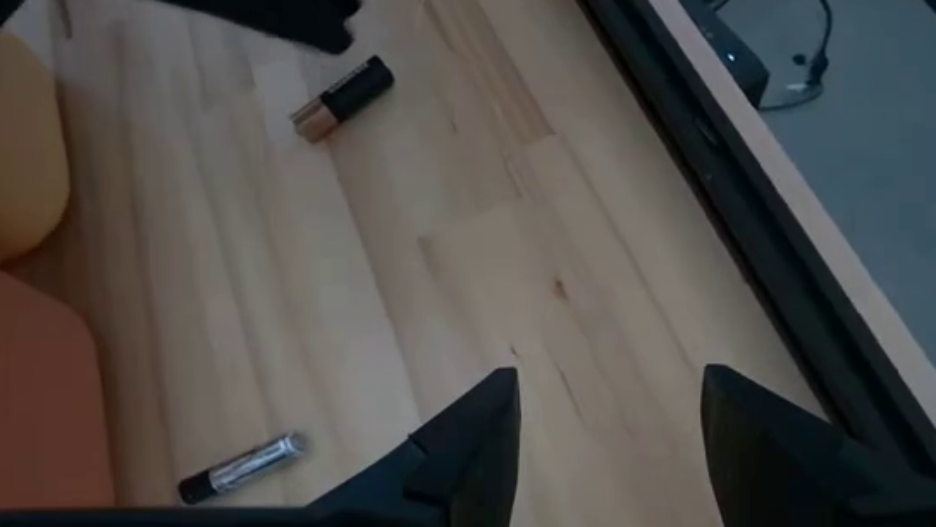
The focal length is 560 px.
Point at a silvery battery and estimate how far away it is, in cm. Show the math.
Pixel: (241, 471)
Edges: (180, 497), (305, 440)
Span in pixels = √((305 - 180)² + (497 - 440)²) = 137 px
True span ≈ 4.7 cm
Distance from the camera = focal length · true span / span in pixels = 560 · 4.7 / 137 = 19.2 cm
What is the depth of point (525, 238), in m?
0.225
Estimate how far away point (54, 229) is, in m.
0.252
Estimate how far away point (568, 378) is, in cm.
20.4
